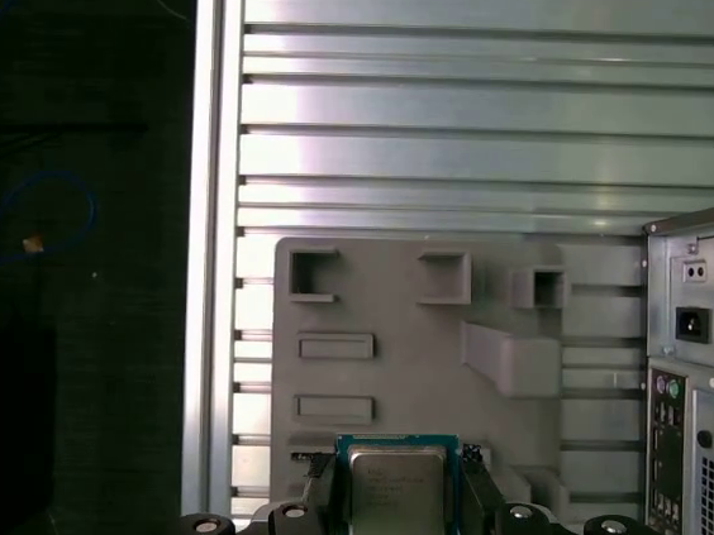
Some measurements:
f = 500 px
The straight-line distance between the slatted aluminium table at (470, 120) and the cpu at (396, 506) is 31 centimetres.
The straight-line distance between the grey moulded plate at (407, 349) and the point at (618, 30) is 30 centimetres.
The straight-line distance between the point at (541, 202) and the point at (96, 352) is 118 centimetres.
